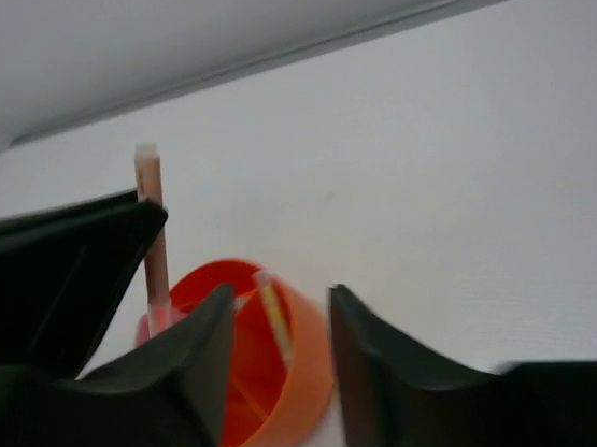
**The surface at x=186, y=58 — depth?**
691 mm

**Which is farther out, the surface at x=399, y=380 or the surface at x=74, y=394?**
the surface at x=399, y=380

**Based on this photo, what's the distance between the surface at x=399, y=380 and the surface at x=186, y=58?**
719 mm

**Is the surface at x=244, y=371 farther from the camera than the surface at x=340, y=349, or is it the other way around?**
the surface at x=244, y=371

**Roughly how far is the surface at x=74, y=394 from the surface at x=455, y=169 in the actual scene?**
396 mm

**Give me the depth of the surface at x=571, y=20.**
404 mm

